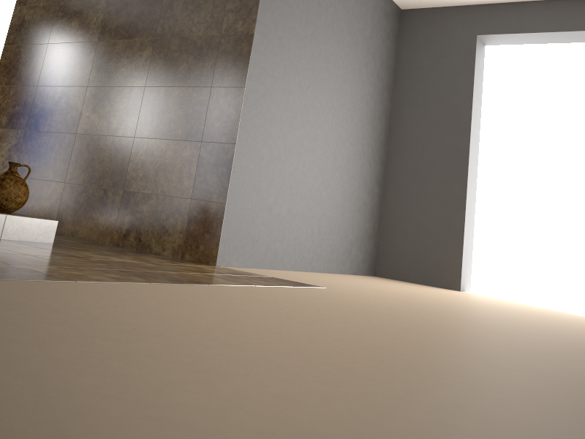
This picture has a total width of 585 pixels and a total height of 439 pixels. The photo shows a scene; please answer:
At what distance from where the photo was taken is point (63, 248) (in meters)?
3.33

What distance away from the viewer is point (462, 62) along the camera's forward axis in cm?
557

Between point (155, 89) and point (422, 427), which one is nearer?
point (422, 427)

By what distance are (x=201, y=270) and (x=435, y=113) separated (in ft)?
10.4

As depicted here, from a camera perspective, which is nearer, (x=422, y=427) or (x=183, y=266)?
(x=422, y=427)

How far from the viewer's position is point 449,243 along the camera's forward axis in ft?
18.1

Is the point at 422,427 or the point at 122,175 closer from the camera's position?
the point at 422,427

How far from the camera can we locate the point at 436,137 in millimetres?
5641

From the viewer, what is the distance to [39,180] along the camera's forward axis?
4715 millimetres

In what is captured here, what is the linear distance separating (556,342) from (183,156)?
7.90ft

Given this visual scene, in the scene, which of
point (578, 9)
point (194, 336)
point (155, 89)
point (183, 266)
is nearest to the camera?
point (194, 336)

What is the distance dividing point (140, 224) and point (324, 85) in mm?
1685

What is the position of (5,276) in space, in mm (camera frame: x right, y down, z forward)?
(-818, 156, 1885)

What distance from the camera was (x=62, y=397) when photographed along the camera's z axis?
2.78 feet

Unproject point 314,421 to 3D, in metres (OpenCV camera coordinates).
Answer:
(0.03, 0.26, 0.93)

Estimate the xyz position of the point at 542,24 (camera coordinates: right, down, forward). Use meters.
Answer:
(2.16, -1.63, 5.23)

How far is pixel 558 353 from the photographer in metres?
2.16

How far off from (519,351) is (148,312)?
3.66 ft

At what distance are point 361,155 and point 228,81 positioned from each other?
1794 mm

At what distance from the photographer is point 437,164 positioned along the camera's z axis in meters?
5.62

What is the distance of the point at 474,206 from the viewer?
5.71 m

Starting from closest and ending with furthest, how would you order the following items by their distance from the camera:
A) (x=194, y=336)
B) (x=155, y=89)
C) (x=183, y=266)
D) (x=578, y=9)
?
(x=194, y=336), (x=183, y=266), (x=155, y=89), (x=578, y=9)

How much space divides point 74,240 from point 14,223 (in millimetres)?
875
